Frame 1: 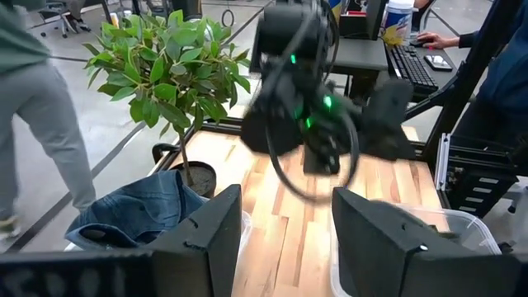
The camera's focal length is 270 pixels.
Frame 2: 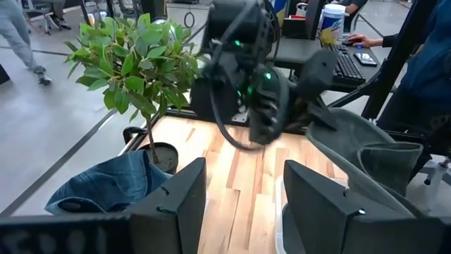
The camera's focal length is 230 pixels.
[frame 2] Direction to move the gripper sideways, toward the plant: left.
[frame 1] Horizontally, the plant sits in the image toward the left.
